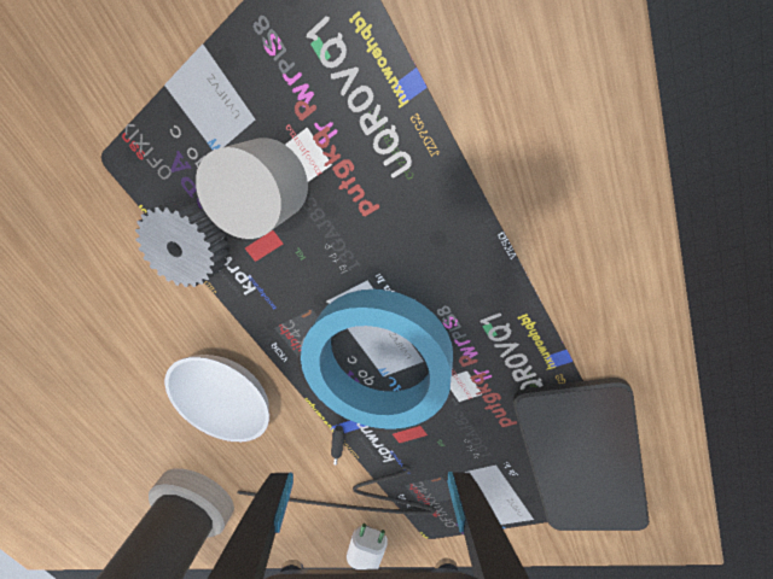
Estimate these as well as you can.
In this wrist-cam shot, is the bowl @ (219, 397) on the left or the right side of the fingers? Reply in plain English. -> In this image, the bowl @ (219, 397) sits on the gripper's left.
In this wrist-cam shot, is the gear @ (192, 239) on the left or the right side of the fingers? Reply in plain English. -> In this image, the gear @ (192, 239) sits on the gripper's left.
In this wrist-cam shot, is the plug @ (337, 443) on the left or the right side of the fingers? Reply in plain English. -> In this image, the plug @ (337, 443) sits on the gripper's left.
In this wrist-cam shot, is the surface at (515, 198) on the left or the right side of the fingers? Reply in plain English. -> In this image, the surface at (515, 198) sits on the gripper's right.
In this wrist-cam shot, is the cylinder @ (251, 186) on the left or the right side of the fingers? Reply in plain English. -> In this image, the cylinder @ (251, 186) sits on the gripper's left.
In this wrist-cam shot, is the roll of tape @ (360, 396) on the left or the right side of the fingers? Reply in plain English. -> In this image, the roll of tape @ (360, 396) sits on the gripper's left.
